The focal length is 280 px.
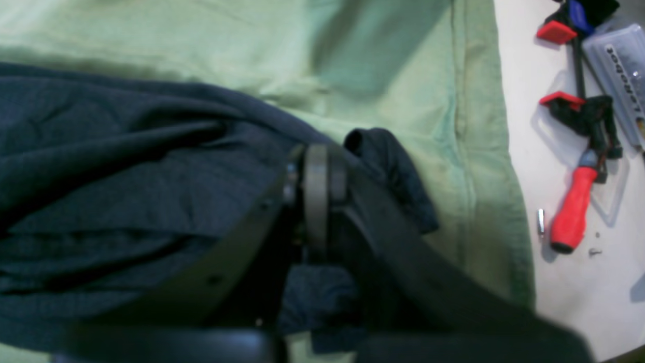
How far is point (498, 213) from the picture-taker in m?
0.219

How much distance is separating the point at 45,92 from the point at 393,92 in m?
0.216

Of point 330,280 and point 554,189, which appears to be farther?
point 554,189

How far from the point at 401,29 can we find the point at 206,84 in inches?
6.05

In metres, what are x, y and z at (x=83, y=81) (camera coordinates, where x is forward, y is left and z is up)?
(0.163, 0.139, 0.058)

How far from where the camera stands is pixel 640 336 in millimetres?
238

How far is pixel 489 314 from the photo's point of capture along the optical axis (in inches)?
2.10

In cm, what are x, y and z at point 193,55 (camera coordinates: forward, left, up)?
(18.2, 8.3, 8.1)

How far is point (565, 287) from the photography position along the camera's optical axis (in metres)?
0.226

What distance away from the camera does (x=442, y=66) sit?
0.228 metres

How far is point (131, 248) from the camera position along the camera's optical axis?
5.91 inches

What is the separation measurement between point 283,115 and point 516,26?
243 millimetres

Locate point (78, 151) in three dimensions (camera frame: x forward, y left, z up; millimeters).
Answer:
(147, 127, 16)

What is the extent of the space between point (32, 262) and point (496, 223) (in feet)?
0.959

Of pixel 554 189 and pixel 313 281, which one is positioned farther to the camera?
pixel 554 189

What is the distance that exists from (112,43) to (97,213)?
0.105 metres

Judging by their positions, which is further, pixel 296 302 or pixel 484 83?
pixel 484 83

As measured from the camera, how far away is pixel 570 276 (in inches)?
8.97

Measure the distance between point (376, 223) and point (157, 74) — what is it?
0.171 metres

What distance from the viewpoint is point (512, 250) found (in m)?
0.216

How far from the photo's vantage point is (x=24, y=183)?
138 millimetres
